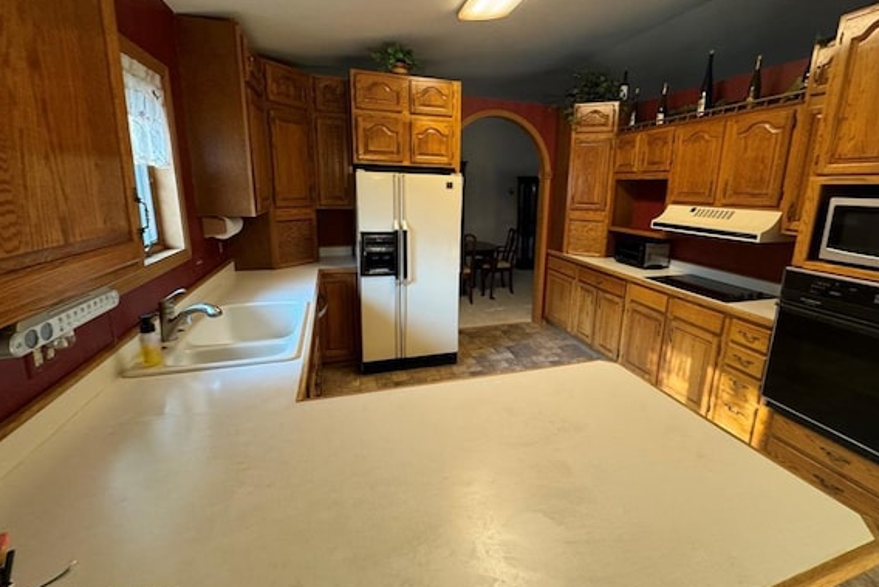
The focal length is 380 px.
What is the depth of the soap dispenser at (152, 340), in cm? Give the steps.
Opposite edges: (147, 314), (152, 367)
True span ≈ 19.2 cm
Apparent span = √((152 − 147)² + (367 − 314)²) = 53 px
Depth = focal length × true span / apparent span = 380 × 19.2 / 53 = 137.7 cm
